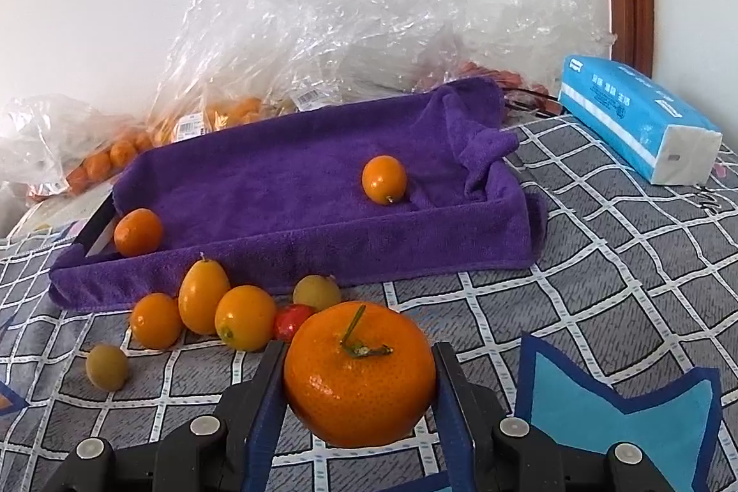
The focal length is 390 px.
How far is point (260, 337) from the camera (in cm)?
18.8
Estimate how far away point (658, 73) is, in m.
0.43
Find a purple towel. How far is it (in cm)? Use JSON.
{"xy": [288, 194], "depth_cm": 31.1}
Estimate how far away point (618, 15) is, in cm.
42.6
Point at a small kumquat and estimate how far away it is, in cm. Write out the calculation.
Position in the image: (383, 179)
Edge pixels: (361, 185), (407, 175)
Size in pixels = sqrt((407 - 361)^2 + (185 - 175)^2) = 47 px
True size ≈ 3.2 cm
Depth = focal length * true size / size in pixels = 390 * 3.2 / 47 = 26.6 cm
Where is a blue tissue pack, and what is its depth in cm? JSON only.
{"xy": [639, 116], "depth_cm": 23.5}
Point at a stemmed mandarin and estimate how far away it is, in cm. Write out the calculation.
Position in the image: (359, 372)
Edge pixels: (283, 374), (435, 374)
Size in pixels = 435 - 283 = 152 px
True size ≈ 4.0 cm
Depth = focal length * true size / size in pixels = 390 * 4.0 / 152 = 10.3 cm
